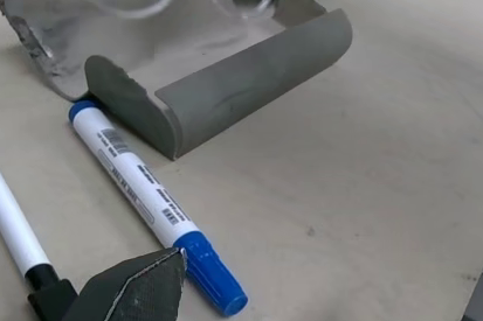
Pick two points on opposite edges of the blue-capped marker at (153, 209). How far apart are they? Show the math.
True span ≈ 1.1 cm
Edge pixels: (143, 218), (170, 196)
Apparent span = √((170 − 143)² + (218 − 196)²) = 35 px
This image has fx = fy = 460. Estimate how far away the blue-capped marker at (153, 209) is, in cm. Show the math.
Depth = focal length × true span / apparent span = 460 × 1.1 / 35 = 14.5 cm
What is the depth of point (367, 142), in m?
0.201
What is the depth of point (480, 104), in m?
0.247
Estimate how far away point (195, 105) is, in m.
0.165
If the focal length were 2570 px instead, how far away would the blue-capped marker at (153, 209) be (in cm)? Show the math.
Depth = focal length × true span / apparent span = 2570 × 1.1 / 35 = 80.8 cm
